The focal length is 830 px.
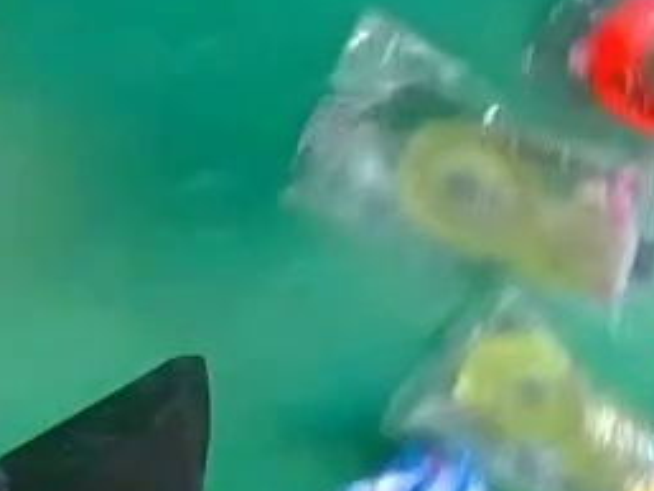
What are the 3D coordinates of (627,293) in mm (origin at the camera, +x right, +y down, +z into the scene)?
(65, 10, 174)

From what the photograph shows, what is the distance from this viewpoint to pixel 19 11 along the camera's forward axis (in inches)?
6.02

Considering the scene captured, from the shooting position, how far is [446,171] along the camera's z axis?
6.38 inches

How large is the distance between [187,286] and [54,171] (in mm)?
34

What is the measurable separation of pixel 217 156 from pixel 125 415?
83 mm

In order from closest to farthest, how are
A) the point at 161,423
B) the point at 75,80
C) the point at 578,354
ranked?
the point at 161,423, the point at 75,80, the point at 578,354

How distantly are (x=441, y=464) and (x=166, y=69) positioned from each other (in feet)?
0.322

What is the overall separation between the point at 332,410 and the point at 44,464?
0.107m

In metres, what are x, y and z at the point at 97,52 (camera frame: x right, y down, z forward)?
(-0.042, -0.036, 0.156)

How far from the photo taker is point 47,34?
6.07 inches

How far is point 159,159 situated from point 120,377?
0.152 ft

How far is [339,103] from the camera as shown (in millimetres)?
161

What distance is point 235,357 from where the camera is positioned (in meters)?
0.173

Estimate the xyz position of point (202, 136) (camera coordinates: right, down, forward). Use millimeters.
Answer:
(-24, -21, 161)

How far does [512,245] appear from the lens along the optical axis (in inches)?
6.50

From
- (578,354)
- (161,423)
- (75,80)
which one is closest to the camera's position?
(161,423)

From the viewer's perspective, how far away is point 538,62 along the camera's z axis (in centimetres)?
16.2

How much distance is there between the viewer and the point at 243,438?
17.7 centimetres

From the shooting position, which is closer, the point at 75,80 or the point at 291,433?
the point at 75,80

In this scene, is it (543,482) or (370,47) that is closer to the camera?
(370,47)

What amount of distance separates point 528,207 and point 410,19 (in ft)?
0.140

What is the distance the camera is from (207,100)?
159 mm
